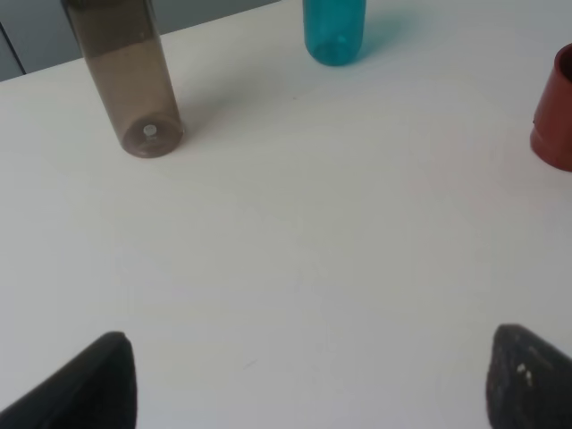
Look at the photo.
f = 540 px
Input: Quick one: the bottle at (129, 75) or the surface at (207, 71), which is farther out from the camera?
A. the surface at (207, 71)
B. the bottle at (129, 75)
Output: A.
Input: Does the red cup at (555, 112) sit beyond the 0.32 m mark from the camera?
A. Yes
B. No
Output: A.
